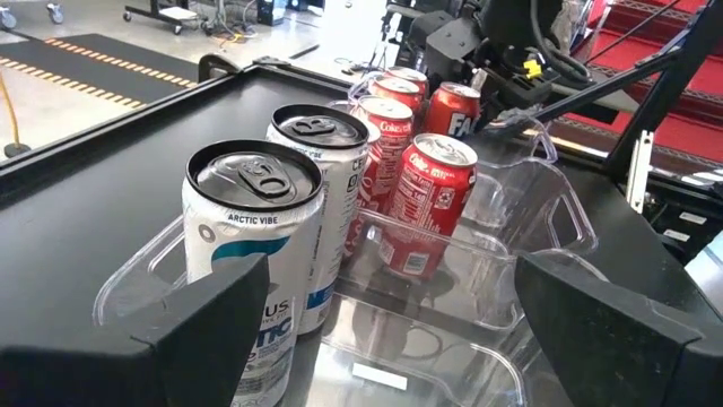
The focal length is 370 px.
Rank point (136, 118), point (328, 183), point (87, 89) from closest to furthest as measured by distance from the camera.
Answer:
1. point (328, 183)
2. point (136, 118)
3. point (87, 89)

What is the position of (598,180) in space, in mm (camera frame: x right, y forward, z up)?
(430, 668, 50)

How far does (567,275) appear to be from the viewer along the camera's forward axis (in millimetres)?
87

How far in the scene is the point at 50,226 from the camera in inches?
12.22

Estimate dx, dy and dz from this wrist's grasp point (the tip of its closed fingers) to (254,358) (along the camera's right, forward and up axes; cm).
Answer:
(-6.3, 6.6, -5.4)

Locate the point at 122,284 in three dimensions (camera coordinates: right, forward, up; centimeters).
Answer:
(-11.2, 16.7, -3.5)

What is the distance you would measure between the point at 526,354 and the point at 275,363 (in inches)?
8.50

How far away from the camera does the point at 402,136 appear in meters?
0.338

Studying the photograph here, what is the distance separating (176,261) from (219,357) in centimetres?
26.4

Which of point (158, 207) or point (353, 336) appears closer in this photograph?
point (353, 336)

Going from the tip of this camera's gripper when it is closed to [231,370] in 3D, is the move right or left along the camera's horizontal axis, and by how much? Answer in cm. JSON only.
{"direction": "left", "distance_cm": 4.1}

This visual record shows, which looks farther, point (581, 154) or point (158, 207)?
point (581, 154)

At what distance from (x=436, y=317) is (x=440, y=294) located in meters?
0.020

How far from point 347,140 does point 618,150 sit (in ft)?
2.354

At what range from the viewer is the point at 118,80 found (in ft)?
8.183

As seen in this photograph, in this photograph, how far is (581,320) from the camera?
0.079 m

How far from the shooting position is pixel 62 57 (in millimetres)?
2609

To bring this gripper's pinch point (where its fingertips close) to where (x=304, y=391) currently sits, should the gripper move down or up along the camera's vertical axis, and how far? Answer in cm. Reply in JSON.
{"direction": "down", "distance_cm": 10.2}

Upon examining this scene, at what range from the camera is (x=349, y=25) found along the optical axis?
206.36 inches

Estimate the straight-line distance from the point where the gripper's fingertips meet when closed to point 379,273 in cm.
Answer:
20.8

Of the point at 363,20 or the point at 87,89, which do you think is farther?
the point at 363,20

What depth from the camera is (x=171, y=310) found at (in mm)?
69

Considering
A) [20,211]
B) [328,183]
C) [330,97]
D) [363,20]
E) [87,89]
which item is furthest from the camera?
[363,20]

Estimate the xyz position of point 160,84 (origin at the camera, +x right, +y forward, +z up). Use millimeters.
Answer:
(-1455, 2594, 881)

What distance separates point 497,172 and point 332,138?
28.1 cm

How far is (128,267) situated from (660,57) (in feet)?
2.647

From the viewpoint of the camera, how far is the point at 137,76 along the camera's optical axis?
2616 millimetres
